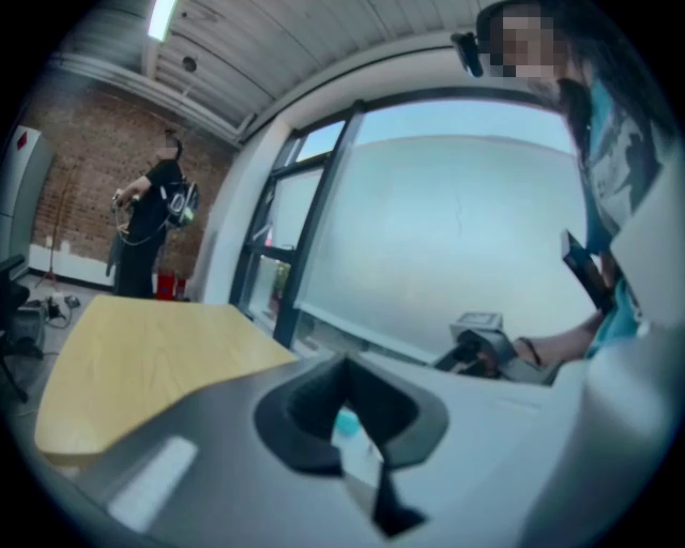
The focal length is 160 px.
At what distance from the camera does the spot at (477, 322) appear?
The depth is 0.165 m.
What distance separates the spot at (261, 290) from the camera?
Looks like 1.635 m.
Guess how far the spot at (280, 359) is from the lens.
The spot at (280, 359) sits about 0.432 m away.
